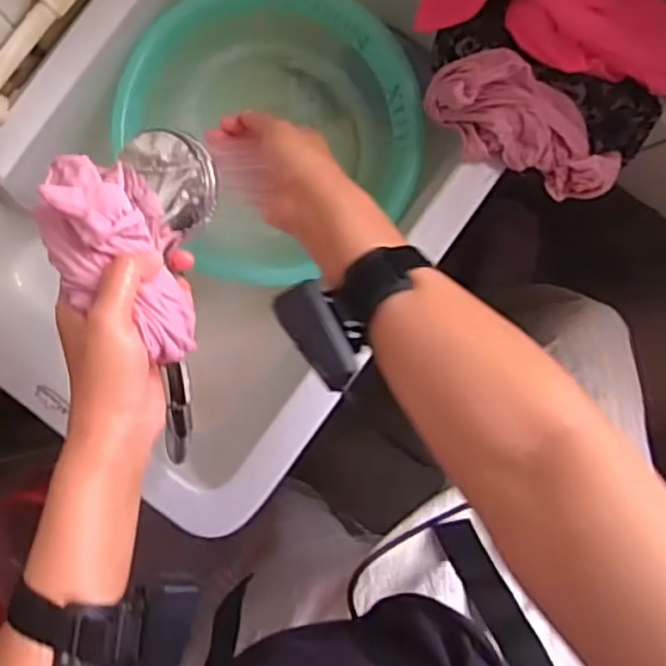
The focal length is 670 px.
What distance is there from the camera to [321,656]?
0.49 m

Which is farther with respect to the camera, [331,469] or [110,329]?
[331,469]

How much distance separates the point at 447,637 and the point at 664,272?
0.76m

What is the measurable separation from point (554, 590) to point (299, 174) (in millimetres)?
291

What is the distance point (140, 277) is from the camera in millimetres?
389

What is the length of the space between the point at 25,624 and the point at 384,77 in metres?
0.58

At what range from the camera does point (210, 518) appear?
0.61m

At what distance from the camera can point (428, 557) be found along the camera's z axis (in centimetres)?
58.9

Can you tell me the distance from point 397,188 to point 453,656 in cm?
42.5

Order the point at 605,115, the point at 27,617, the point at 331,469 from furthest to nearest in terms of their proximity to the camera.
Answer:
the point at 331,469, the point at 605,115, the point at 27,617

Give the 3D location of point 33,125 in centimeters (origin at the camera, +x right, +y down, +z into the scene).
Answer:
(-27.8, -19.3, 56.2)

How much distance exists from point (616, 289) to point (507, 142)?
625 mm

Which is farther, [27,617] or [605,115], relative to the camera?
[605,115]

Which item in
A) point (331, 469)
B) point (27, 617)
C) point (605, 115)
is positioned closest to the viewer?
point (27, 617)

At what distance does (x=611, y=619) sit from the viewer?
0.31m

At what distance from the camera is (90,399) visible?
0.39 metres

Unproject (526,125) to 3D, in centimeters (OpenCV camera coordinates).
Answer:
(15.9, -18.3, 59.2)

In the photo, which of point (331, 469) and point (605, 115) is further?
point (331, 469)

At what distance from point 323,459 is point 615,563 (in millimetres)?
890

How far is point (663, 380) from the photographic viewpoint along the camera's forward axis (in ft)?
3.88

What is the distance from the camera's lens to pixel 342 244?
1.499ft

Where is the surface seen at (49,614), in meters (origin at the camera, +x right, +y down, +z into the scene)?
(-0.155, 0.148, 0.364)

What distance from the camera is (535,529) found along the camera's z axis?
0.35m
